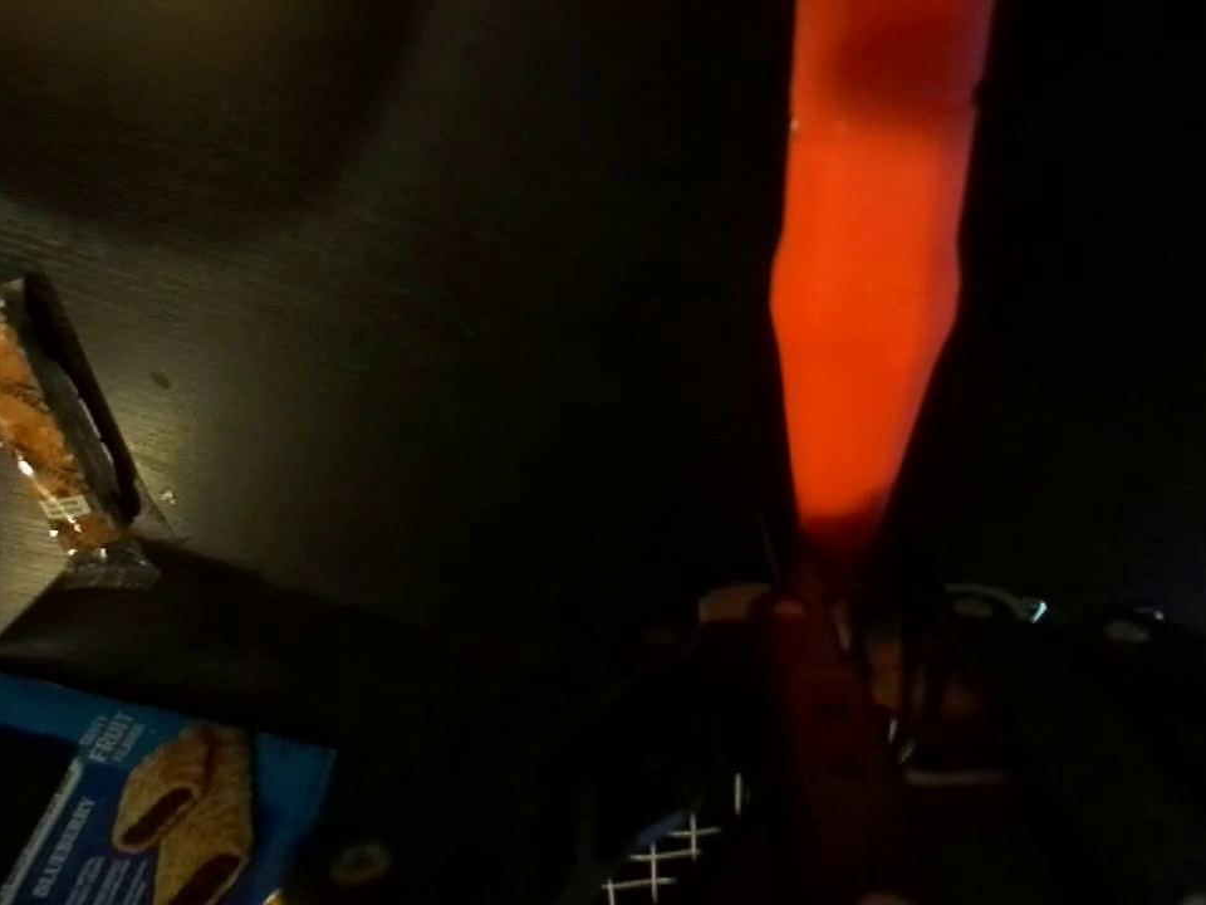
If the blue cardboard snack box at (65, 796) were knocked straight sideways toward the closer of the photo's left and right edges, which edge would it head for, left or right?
left

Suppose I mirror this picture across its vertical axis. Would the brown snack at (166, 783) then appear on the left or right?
right

